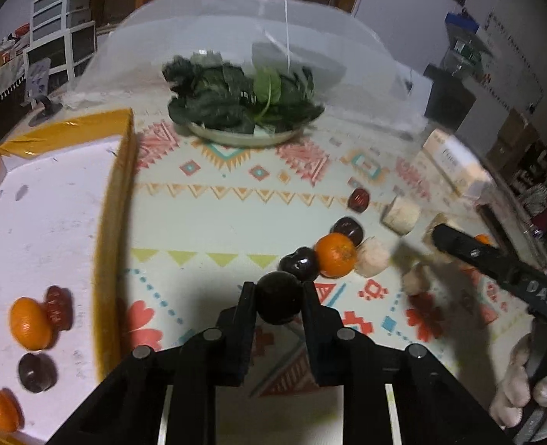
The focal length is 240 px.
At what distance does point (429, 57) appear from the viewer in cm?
105.2

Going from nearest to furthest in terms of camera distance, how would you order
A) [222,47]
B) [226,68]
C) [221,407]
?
[221,407] → [226,68] → [222,47]

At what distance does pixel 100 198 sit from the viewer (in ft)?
0.57

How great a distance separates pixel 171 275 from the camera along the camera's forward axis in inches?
6.05

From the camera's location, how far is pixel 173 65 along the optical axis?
9.02 inches

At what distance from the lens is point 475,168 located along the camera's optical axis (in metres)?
0.30

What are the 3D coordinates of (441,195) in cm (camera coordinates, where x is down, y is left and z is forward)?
(-4.4, -26.9, 30.9)

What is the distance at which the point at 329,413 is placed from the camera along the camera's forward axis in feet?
0.37

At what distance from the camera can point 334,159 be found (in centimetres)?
28.7

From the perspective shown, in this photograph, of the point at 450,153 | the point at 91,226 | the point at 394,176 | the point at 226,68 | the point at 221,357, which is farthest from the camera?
the point at 450,153

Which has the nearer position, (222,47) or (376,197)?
(376,197)

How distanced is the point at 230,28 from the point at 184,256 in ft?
1.51

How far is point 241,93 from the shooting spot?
231mm

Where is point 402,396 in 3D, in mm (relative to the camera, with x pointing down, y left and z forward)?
(55, -40, 51)

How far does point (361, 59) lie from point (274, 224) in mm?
392

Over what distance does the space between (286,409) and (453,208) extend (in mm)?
366

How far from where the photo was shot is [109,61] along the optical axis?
0.888 feet

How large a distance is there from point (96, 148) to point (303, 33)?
418mm

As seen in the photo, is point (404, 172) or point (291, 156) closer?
point (291, 156)

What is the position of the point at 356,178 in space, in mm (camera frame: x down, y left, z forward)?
(-53, -101, 272)

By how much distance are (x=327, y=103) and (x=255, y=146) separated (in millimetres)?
198

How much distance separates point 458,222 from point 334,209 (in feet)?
0.74

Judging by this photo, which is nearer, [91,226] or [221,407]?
[221,407]
